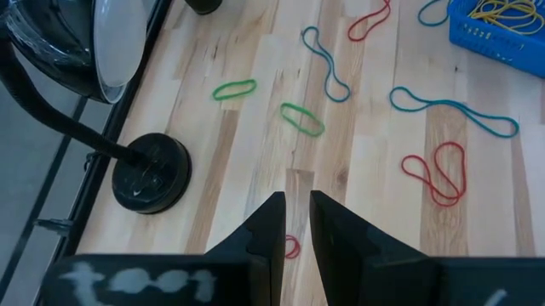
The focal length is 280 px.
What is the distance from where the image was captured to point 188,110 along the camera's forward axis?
466 mm

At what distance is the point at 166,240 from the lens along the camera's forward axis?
0.399 metres

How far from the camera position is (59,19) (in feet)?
0.662

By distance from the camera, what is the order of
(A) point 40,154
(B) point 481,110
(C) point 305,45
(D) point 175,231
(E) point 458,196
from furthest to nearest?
(A) point 40,154, (C) point 305,45, (D) point 175,231, (B) point 481,110, (E) point 458,196

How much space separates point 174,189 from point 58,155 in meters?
1.741

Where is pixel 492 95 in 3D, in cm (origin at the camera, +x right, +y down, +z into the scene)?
(27.3, -7.5, 34.1)

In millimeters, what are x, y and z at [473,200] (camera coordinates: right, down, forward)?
(227, 50, 310)

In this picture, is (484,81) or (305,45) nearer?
(484,81)

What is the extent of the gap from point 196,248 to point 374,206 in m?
0.245

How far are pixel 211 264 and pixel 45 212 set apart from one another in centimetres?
201.3

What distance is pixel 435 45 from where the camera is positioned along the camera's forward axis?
0.383 metres

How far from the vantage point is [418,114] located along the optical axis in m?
0.359

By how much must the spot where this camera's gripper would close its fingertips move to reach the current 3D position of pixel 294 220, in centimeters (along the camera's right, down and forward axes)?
(1.6, 6.5, 24.9)

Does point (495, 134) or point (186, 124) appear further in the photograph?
point (186, 124)

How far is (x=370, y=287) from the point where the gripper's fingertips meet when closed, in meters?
0.055

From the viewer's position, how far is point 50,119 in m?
0.310

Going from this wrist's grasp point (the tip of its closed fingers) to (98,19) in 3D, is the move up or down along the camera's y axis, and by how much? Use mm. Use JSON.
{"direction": "up", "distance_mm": 113}

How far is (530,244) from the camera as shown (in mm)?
283

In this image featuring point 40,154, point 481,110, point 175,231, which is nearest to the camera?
point 481,110

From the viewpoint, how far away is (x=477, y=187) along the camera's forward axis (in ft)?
1.027

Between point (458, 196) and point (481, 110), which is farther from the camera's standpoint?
point (481, 110)

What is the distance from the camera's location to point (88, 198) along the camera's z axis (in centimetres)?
44.9

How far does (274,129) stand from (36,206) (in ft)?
6.123

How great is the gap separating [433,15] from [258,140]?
0.316 metres

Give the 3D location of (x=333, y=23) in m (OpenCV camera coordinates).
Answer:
(0.096, -0.215, 0.444)

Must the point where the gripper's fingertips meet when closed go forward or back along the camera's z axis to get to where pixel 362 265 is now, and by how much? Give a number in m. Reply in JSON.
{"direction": "back", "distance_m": 0.050}

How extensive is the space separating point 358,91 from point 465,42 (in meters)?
0.147
